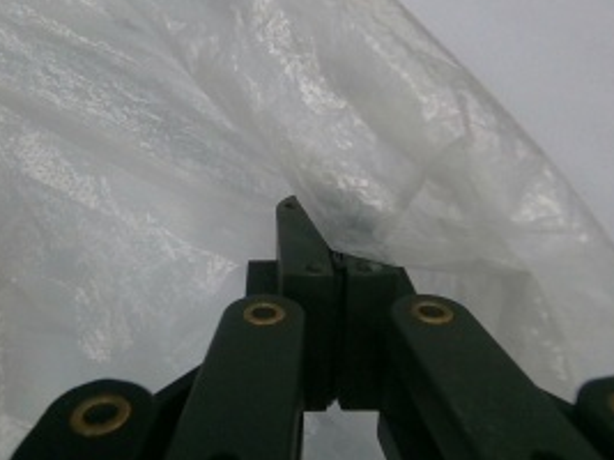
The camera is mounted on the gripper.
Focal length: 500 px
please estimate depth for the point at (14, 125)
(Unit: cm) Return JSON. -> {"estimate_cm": 13.4}
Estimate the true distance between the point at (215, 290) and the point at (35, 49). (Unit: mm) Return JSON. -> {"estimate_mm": 97}
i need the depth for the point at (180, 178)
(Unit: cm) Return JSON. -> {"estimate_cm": 13.4}
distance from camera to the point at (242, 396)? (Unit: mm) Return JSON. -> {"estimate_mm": 57}
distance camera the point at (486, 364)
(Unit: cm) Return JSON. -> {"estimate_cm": 6.4}
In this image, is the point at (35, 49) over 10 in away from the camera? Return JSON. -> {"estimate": false}
